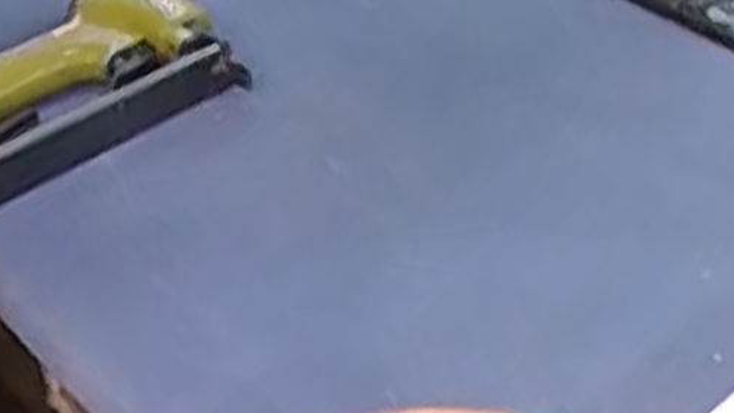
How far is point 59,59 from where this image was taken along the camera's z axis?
631mm

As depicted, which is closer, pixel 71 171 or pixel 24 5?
pixel 71 171

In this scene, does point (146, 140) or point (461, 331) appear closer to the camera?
point (461, 331)

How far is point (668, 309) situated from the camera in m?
0.482

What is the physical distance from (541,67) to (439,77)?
0.055 metres

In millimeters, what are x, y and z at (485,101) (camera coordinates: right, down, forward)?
(60, -53, 594)

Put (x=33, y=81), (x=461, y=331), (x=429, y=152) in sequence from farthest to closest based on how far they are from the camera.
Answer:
(x=33, y=81) → (x=429, y=152) → (x=461, y=331)

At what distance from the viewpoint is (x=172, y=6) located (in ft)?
2.151

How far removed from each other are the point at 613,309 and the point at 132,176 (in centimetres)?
24.5

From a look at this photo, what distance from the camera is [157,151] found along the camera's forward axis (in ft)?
1.954

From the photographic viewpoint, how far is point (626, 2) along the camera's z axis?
698 millimetres

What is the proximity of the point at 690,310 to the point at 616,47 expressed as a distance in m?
0.207

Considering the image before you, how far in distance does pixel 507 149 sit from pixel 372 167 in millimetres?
64

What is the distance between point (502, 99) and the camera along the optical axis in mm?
596

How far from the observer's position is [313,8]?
716 mm

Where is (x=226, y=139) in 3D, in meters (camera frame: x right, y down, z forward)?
(-0.072, -0.034, 0.595)

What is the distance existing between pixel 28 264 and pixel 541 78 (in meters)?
0.280

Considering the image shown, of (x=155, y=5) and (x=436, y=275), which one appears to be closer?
(x=436, y=275)

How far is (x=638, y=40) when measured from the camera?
652 millimetres

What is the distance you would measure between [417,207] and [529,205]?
0.051 m

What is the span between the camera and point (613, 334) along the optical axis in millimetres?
477

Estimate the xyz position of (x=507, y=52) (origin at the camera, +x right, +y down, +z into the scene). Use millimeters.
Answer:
(76, -84, 637)

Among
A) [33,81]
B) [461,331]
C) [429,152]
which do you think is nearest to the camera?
[461,331]
